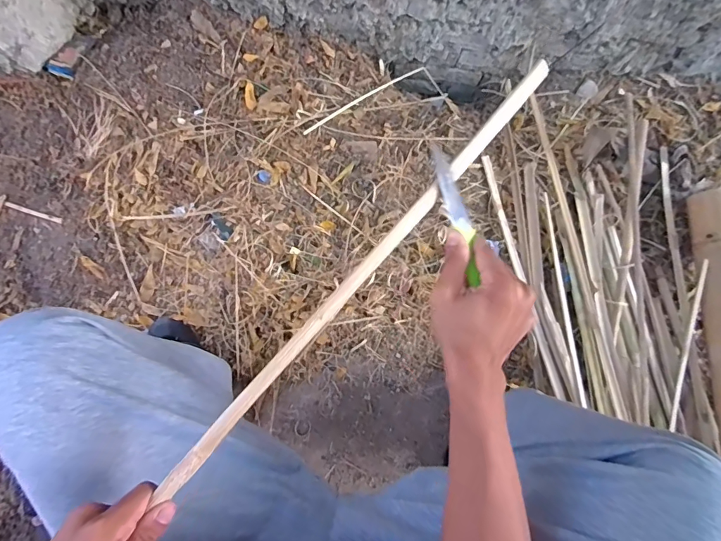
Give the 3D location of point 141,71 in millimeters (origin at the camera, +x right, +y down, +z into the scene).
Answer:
(-444, -403, 849)

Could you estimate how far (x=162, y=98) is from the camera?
0.854 metres

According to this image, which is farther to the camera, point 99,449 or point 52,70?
point 52,70

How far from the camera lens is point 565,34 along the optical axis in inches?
32.72

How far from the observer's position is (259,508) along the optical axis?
0.464 metres

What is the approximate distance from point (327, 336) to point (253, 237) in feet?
0.832

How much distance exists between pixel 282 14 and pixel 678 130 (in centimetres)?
85.7

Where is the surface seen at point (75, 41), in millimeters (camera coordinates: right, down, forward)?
(-601, -481, 883)

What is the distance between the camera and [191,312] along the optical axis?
32.48 inches

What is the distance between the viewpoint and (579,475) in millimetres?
395

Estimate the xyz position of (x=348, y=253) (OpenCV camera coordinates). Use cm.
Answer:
(-2.5, -3.4, 85.7)

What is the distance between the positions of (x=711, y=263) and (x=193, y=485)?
924 millimetres

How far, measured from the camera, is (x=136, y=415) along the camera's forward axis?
404 mm

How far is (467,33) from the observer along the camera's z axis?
0.862 m

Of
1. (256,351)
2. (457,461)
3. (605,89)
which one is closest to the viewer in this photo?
(457,461)

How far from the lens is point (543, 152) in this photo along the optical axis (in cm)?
87.5

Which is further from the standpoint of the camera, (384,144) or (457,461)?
(384,144)

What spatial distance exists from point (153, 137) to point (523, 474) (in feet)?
2.855

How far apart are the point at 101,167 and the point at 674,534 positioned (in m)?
1.009

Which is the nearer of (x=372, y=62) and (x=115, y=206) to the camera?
(x=115, y=206)

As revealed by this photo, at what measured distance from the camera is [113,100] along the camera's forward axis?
2.734ft

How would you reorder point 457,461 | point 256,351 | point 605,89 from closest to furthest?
point 457,461 < point 256,351 < point 605,89

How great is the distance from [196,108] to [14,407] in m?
0.684
